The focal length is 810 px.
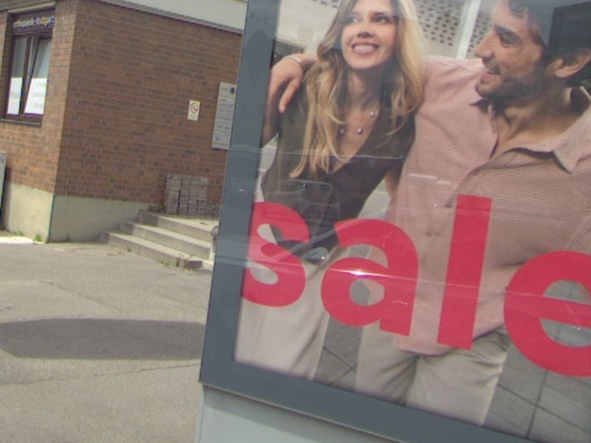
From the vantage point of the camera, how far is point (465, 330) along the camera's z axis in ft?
8.78

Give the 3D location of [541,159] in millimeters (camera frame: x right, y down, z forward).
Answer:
(727, -186, 2615)

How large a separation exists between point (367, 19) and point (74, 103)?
30.8ft

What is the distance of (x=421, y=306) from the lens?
2.74 meters

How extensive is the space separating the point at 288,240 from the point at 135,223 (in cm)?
948

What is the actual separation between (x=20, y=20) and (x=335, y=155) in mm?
11785

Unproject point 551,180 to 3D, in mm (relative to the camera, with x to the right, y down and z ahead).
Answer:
(754, -121, 2611)

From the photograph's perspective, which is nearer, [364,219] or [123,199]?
[364,219]

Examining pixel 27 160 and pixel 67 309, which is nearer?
pixel 67 309

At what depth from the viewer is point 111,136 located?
1194 cm

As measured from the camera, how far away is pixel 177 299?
8.20m

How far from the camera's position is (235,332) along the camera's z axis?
22.8 feet

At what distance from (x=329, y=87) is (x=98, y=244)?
31.0 feet

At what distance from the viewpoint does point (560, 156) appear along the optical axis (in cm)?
258

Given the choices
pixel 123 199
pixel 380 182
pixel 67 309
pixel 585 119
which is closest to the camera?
pixel 585 119

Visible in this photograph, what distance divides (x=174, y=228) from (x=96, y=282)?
312cm

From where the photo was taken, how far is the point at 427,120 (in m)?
2.73

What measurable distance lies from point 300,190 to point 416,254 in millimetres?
442

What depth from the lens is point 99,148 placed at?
11826 mm

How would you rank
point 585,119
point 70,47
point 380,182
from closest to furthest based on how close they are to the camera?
point 585,119, point 380,182, point 70,47

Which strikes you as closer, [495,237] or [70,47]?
[495,237]

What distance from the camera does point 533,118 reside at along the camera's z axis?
2616 millimetres

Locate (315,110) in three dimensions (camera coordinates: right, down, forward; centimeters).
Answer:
(6, -37, 283)
